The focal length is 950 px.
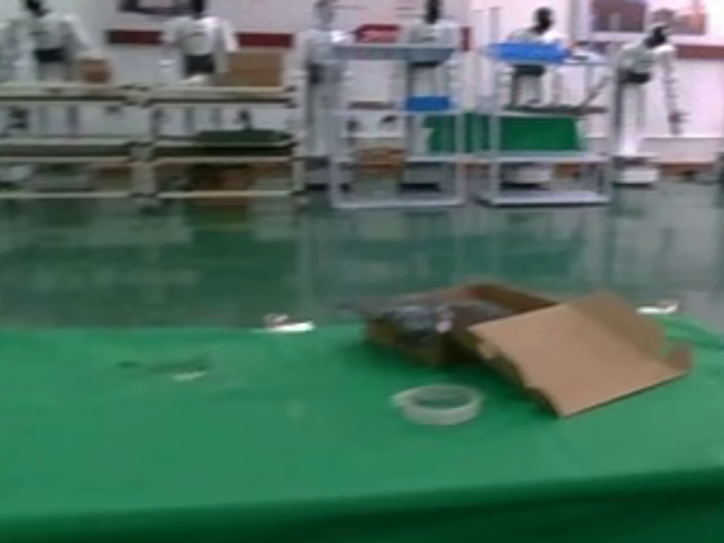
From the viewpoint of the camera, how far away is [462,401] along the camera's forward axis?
106.8 cm

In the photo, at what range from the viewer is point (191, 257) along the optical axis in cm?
519.7

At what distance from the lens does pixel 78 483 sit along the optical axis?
2.925 ft

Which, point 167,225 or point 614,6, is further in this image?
point 614,6

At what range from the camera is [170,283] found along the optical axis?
468.1 cm

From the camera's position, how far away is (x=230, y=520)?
0.837 meters

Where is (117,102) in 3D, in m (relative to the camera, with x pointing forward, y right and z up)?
(6.578, -1.588, 1.108)

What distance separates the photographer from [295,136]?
6.580 metres

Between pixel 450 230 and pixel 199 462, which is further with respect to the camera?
pixel 450 230

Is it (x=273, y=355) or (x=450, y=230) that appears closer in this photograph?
(x=273, y=355)

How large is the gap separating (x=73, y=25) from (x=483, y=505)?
6593 millimetres

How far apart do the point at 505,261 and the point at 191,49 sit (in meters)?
3.201

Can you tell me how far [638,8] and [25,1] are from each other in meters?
4.678

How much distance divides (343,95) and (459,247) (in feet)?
6.694

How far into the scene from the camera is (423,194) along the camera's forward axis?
6.856 m

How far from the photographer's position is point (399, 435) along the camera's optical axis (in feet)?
3.242

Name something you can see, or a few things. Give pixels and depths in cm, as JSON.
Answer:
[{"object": "green-covered table", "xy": [215, 462], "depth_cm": 93.3}, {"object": "tape roll", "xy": [435, 404], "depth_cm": 106.1}]

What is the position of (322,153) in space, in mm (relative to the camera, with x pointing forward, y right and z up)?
(6996, -265, 847)
